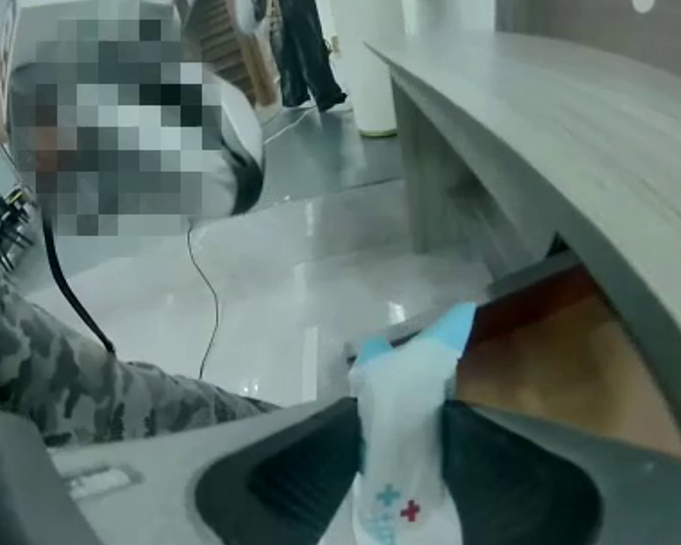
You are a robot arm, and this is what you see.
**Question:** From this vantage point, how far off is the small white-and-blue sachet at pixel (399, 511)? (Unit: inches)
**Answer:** 3.3 inches

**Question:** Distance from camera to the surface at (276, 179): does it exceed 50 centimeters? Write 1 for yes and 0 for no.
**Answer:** 1

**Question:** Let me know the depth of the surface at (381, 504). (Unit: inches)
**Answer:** 3.3 inches

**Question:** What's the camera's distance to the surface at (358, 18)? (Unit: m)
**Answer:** 0.783 meters

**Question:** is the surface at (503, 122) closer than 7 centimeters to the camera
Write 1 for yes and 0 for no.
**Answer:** 0

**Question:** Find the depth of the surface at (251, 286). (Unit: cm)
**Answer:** 112.3 centimeters

